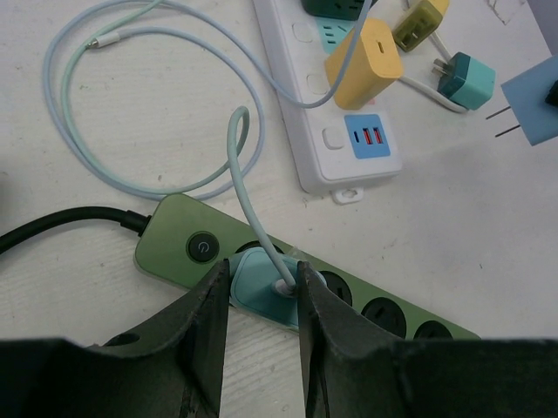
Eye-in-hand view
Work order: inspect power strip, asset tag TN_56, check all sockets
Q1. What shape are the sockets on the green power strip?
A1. The sockets are round.

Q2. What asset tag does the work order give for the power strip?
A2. TN_56

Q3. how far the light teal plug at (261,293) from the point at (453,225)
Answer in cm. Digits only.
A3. 23.2

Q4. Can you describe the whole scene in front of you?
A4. My black gripper fingers are around a pale teal plug with a cable, over a green power strip with round black sockets. A white power strip with a yellow adapter and blue USB ports lies further back on a pale surface. A coiled pale cable is on the left, and more small plugs are on the right.

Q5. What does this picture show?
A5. It shows a black gripper holding a pale teal plug at a green power strip, with a white power strip, cables and other plugs nearby.

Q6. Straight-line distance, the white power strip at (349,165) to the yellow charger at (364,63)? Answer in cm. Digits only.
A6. 6.5

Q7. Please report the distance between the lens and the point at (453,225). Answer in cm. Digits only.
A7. 30.6

